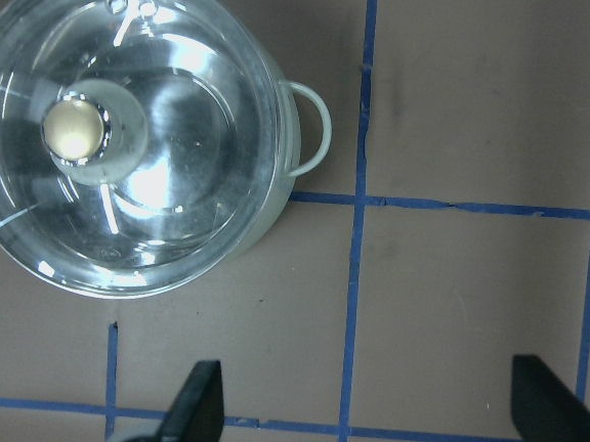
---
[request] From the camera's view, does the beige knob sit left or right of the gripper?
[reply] Left
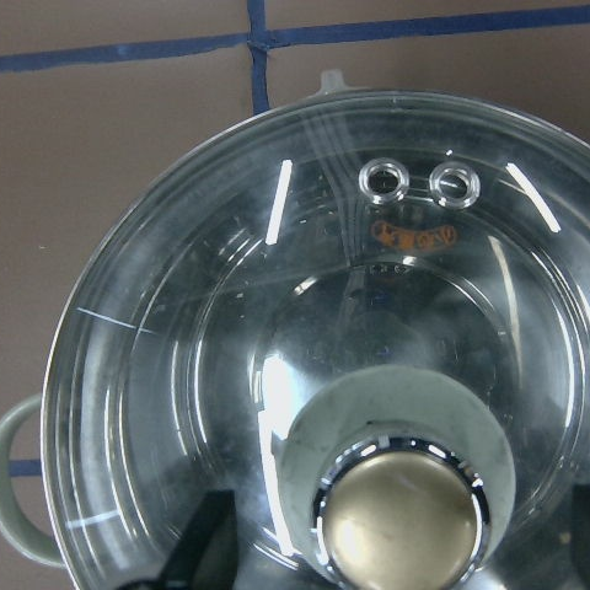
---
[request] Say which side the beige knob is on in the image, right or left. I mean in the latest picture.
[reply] Right
